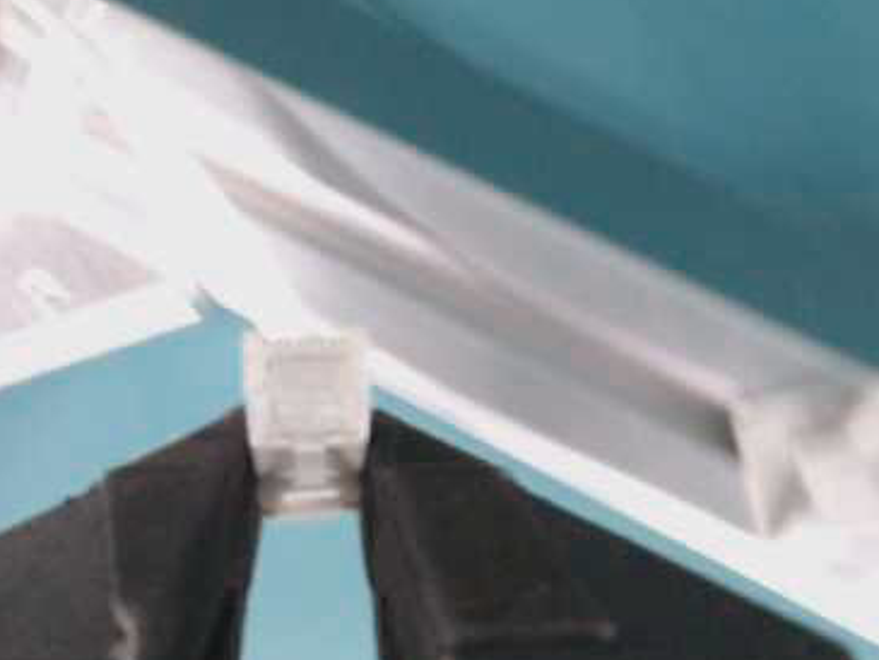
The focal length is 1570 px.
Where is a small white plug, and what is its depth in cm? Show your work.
Pixel: (304, 425)
Edge pixels: (308, 336), (308, 514)
Size in pixels = 514 − 336 = 178 px
Actual size ≈ 1.7 cm
Depth = focal length × actual size / size in pixels = 1570 × 1.7 / 178 = 15.0 cm
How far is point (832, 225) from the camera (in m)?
0.238
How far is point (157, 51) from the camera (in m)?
0.212
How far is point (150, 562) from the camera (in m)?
0.098
